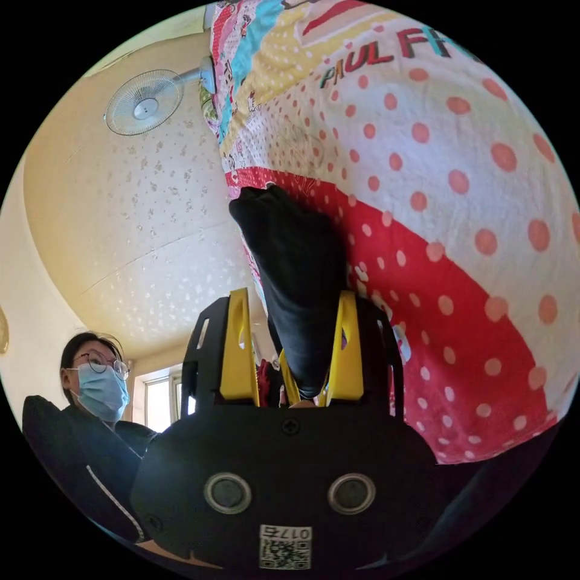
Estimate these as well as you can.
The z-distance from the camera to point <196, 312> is 1.57 m.
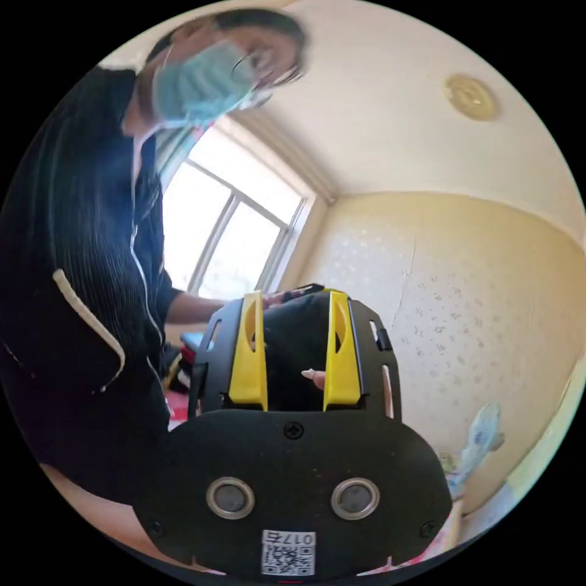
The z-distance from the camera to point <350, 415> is 0.05 m.
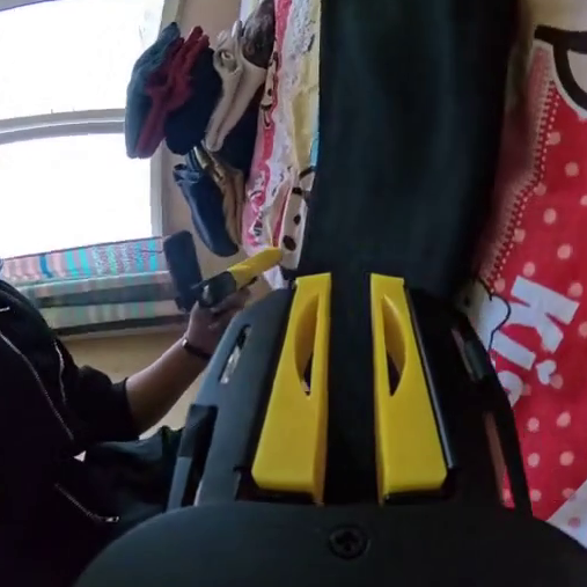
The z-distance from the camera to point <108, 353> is 1.31 m.
